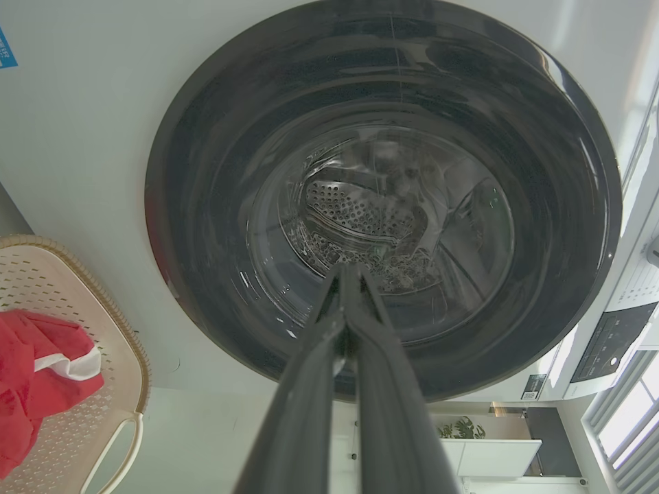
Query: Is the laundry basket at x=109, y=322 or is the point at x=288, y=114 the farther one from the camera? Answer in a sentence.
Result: The laundry basket at x=109, y=322, it's more distant.
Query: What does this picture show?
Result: A gripper reaches toward the round, dark door of a white front-loading washing machine, with a beige basket holding red and white fabric off to the side.
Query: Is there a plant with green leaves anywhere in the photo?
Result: Yes, in the background.
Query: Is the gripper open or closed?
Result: It's closed.
